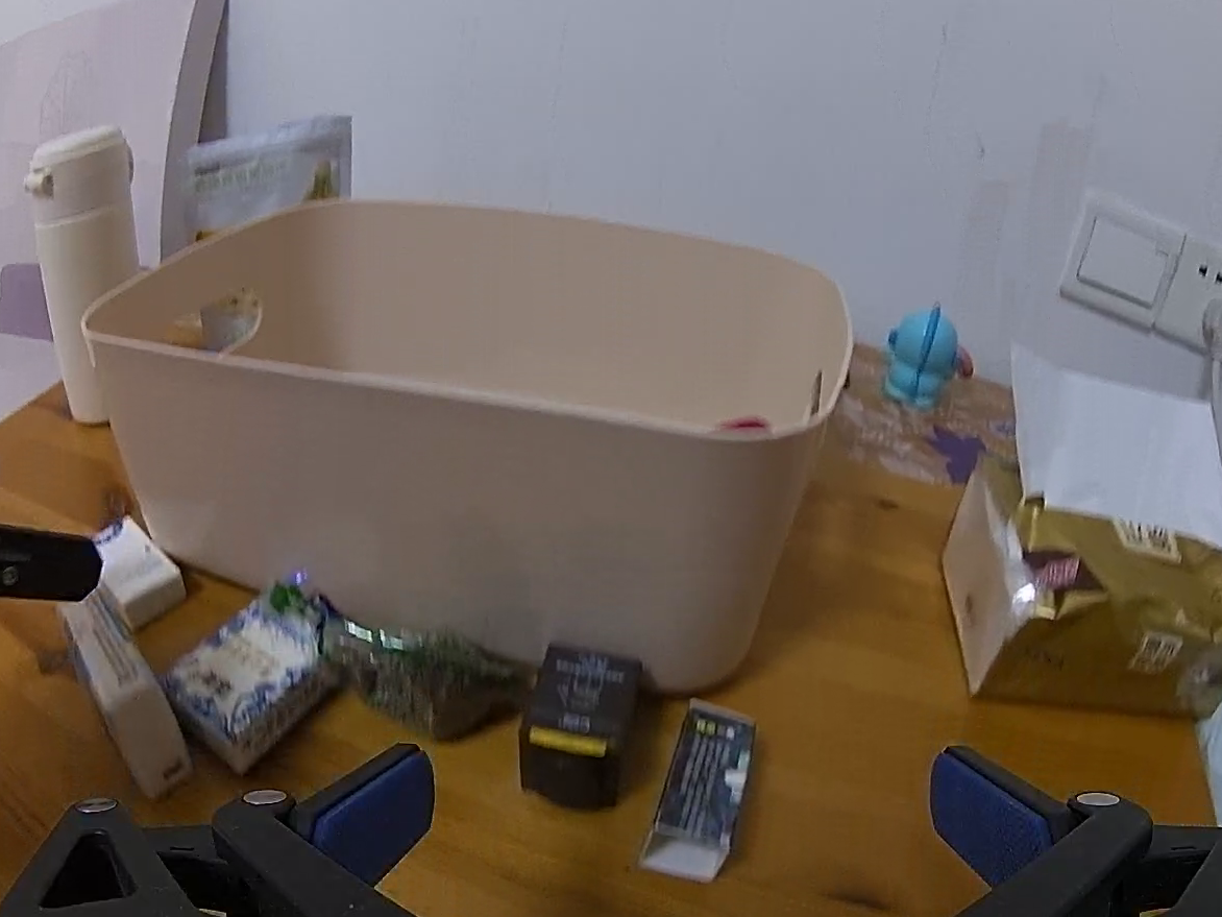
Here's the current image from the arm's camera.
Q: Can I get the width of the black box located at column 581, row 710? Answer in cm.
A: Best guess: 3.3cm.
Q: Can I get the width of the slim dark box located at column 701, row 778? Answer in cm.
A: Best guess: 2.5cm.
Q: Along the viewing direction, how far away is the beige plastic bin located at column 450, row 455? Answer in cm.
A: 21.4cm, roughly.
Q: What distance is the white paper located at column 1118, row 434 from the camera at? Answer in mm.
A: Around 326mm.
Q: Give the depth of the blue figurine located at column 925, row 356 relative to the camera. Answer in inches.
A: Depth: 19.3in.
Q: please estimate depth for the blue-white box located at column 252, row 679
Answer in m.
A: Estimated at 0.234m.
